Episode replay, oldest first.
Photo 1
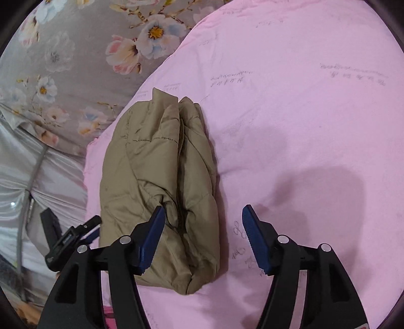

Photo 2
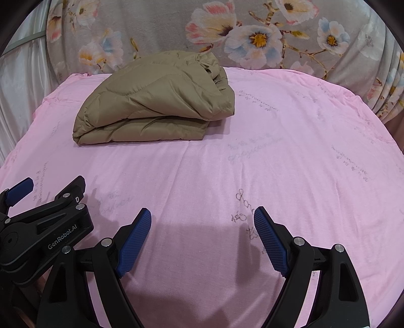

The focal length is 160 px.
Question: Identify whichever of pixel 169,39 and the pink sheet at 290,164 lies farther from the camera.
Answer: Of pixel 169,39 and the pink sheet at 290,164, the camera is farther from pixel 169,39.

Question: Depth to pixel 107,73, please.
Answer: Relative to the camera, pixel 107,73 sits at a depth of 52.1 cm.

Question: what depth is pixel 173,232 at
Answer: From where the picture was taken, pixel 173,232 is about 12.4 cm away.

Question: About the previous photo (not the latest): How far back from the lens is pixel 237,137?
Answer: Pixel 237,137 sits 18.4 cm from the camera.

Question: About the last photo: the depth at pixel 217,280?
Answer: Looking through the camera, pixel 217,280 is about 9.4 cm away.

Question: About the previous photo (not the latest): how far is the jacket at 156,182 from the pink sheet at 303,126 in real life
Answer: The distance separating the pink sheet at 303,126 and the jacket at 156,182 is roughly 15.8 cm.

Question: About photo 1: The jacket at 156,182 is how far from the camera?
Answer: The distance between the lens and the jacket at 156,182 is 15.2 cm.

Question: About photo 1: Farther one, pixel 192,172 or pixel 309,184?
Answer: Of the pair pixel 192,172 and pixel 309,184, the one farther out is pixel 192,172.

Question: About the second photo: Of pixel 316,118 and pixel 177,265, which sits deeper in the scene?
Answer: Seen from the camera, of pixel 316,118 and pixel 177,265 the further one is pixel 316,118.

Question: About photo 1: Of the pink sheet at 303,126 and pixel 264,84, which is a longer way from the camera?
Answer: From the camera's viewpoint, the farther of the pink sheet at 303,126 and pixel 264,84 is pixel 264,84.

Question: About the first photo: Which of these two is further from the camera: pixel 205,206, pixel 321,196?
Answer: Of pixel 205,206 and pixel 321,196, the camera is farther from pixel 205,206.

